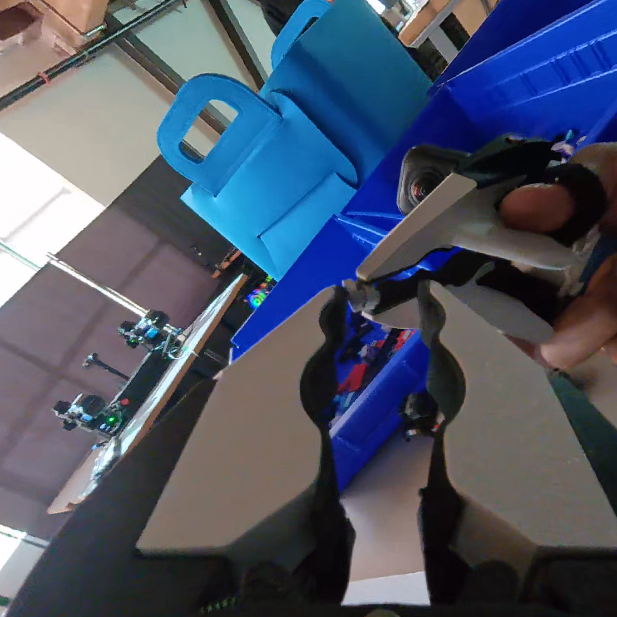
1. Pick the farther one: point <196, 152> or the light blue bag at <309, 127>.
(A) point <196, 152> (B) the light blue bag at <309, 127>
A
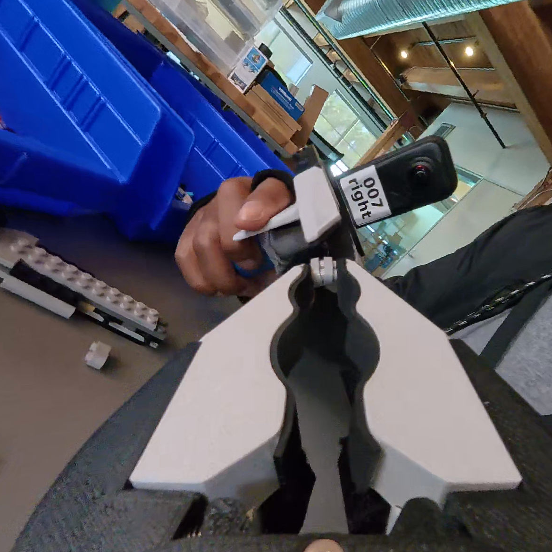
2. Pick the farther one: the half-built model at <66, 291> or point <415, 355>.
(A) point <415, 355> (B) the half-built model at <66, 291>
B
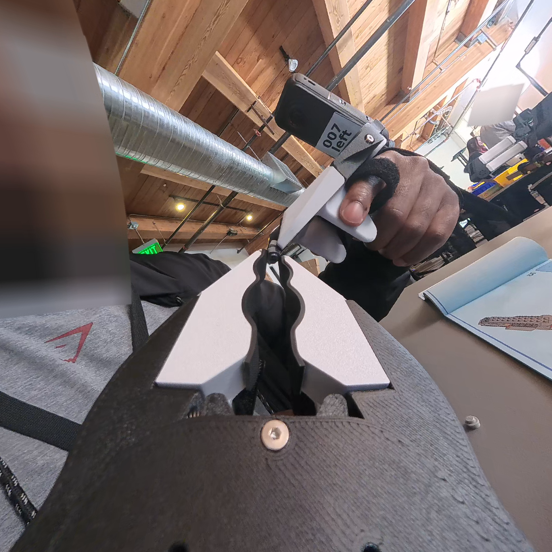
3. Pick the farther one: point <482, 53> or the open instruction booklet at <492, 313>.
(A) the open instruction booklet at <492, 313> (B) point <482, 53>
B
